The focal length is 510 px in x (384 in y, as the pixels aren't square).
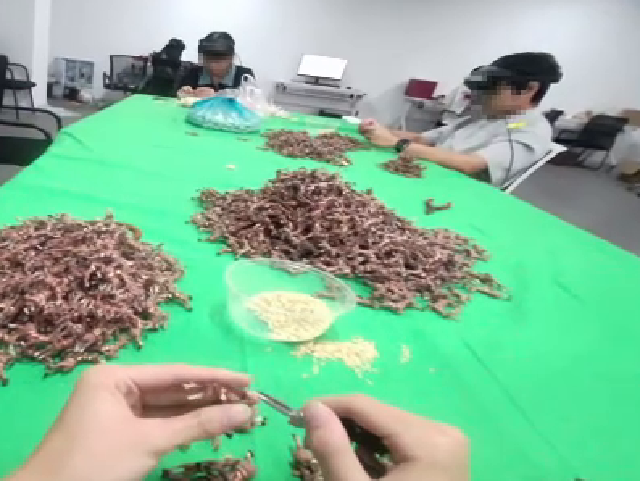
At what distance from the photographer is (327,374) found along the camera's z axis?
50.7 centimetres

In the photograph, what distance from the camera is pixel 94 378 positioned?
0.878 ft

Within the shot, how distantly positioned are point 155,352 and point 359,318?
0.850 ft

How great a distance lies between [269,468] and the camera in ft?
1.20

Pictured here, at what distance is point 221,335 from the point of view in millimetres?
516

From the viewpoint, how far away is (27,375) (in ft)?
1.23

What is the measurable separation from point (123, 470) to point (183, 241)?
533 mm

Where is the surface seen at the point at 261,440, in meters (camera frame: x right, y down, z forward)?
(-0.045, 0.202, 0.390)

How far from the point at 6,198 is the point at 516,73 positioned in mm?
1921

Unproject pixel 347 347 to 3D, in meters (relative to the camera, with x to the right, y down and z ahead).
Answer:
(0.025, 0.150, 0.564)

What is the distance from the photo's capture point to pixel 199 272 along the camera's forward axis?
64.0 cm

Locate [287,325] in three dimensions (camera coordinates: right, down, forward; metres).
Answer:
(-0.036, 0.120, 0.554)

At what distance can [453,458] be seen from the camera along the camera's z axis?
27.8cm

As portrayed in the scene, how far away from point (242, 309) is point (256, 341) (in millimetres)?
55

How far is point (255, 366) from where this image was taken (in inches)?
19.06

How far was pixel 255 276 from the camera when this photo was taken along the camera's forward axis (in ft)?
2.16
